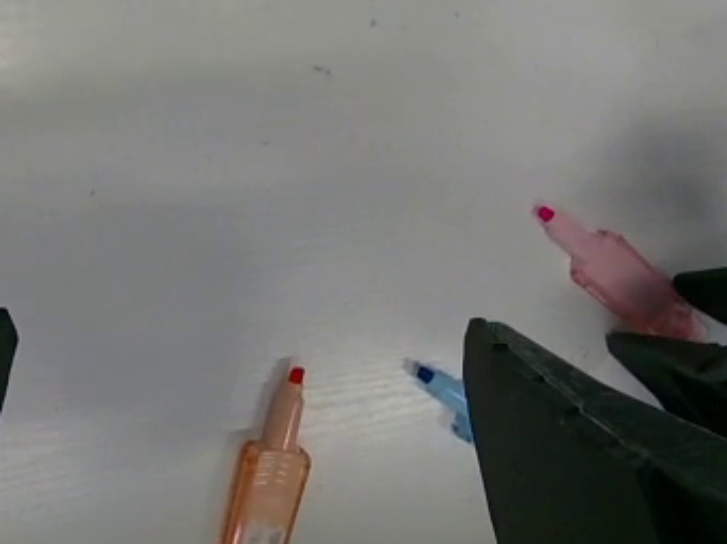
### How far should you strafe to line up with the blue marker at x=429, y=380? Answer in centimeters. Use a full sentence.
The lateral move that lines the hand up with the blue marker at x=429, y=380 is 7.1 cm to the right.

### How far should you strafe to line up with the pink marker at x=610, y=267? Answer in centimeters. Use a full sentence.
The lateral move that lines the hand up with the pink marker at x=610, y=267 is 15.3 cm to the right.

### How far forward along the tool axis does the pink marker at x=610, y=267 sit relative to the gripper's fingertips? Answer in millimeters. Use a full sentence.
Depth-wise, along the approach, the pink marker at x=610, y=267 lies in front of the fingers by 138 mm.

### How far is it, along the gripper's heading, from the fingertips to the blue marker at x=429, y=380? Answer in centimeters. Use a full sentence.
Moving straight along its axis, the tool tip reaches the level of the blue marker at x=429, y=380 after 8.8 cm.

